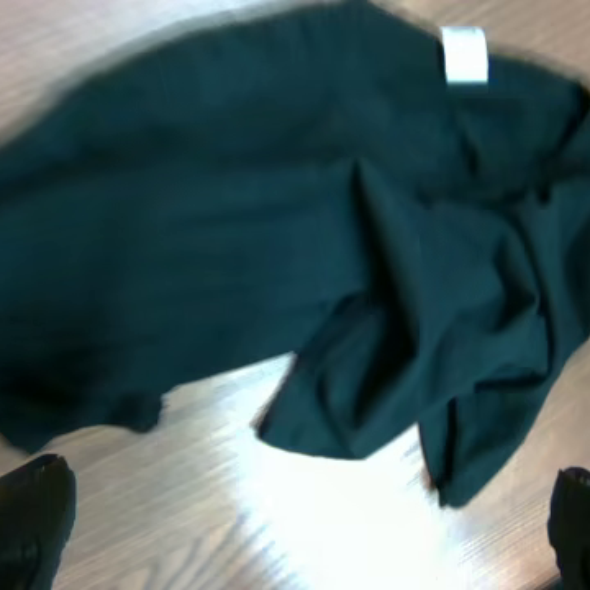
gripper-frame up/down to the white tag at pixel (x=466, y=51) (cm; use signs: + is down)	-6.4
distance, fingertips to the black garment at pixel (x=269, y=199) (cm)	22.3
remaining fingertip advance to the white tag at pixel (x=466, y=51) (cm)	29.2
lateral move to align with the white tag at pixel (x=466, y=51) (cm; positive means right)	+9.3
